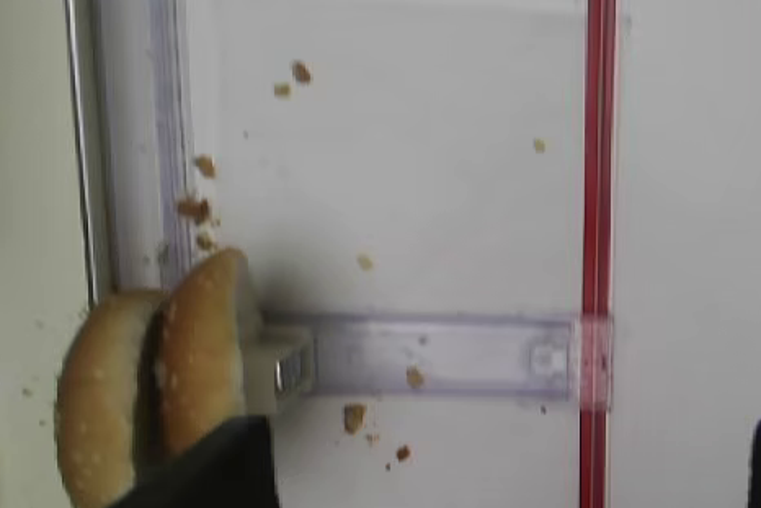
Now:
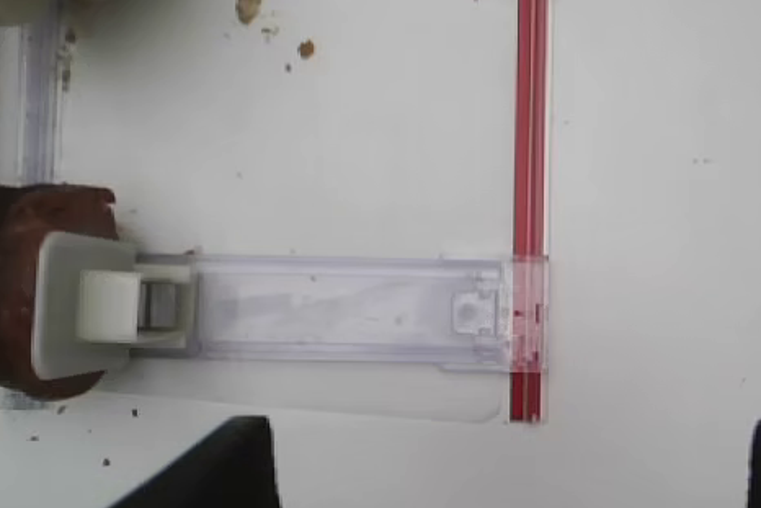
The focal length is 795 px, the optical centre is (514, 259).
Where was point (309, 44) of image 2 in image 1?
[405, 450]
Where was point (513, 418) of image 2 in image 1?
out of view
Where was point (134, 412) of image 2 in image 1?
out of view
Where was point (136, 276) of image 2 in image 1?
out of view
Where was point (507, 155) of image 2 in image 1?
out of view
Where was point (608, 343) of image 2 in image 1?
out of view
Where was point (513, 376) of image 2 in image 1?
out of view
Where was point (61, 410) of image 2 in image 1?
out of view
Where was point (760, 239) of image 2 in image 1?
out of view
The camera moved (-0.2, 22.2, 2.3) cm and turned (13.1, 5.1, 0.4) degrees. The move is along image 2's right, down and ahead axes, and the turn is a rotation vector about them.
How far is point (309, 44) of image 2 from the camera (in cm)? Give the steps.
In image 1: (405, 450)
Lens distortion: small
Without the rotation = (405, 450) rotated by (-13.1, -5.1, -0.4) degrees = (321, 664)
Disparity in y = 664 - 44 = 620 px
Pixels from centre = 664 - 259 = 405 px
Depth = (focal length * move down - pixels from centre * move ahead) / disparity = (795 * 22.2 - 405 * 2.3) / 620 = (17649 - 931.5) / 620 = 16717.5 / 620 = 27.0 cm
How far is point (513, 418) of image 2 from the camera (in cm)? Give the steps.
In image 1: out of view, so can't triangulate
Depth: about 26.6 cm
